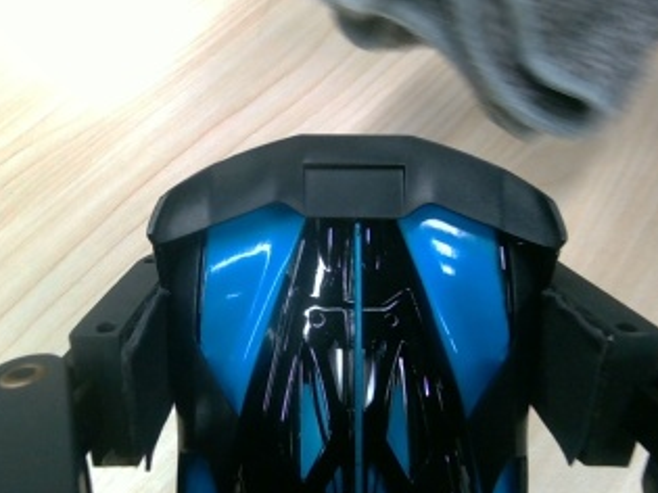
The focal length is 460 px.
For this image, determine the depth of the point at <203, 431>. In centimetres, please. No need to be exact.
~7 cm
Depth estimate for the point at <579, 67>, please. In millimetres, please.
~135 mm
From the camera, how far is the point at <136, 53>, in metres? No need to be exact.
~0.22 m
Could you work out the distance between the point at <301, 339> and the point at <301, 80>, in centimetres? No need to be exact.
~18 cm
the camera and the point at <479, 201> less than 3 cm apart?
no
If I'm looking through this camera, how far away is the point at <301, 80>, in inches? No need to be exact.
~9 in
